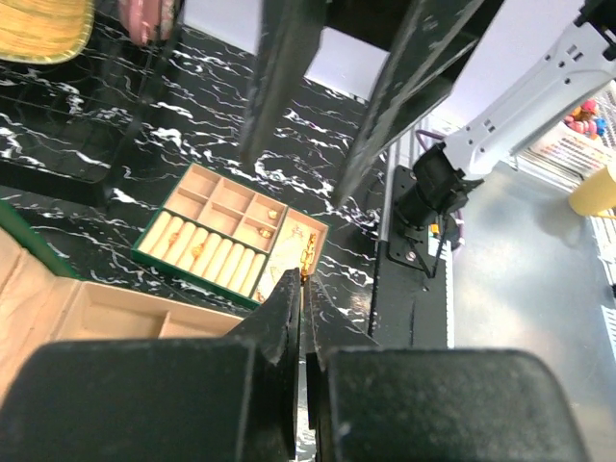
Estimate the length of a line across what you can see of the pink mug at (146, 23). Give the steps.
True size ~ 7.5 cm
Opposite edges: (121, 23), (173, 23)
Apparent size = 173 - 121 = 52 px
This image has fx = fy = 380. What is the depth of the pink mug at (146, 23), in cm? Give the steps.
Depth = focal length * true size / apparent size = 380 * 7.5 / 52 = 54.8 cm
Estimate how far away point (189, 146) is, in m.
0.552
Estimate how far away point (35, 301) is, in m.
0.323
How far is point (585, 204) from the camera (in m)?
0.803
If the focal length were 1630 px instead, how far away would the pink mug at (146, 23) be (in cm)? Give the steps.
Depth = focal length * true size / apparent size = 1630 * 7.5 / 52 = 235.1 cm
